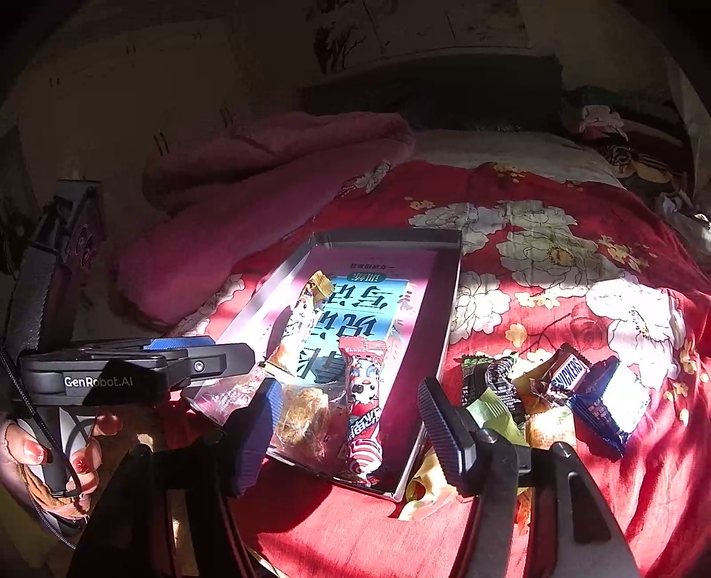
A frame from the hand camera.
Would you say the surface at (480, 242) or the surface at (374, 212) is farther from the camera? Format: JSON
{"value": "surface at (374, 212)"}
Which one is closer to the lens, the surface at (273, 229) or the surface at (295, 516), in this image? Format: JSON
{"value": "surface at (295, 516)"}
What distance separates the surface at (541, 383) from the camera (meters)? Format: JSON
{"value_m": 0.152}
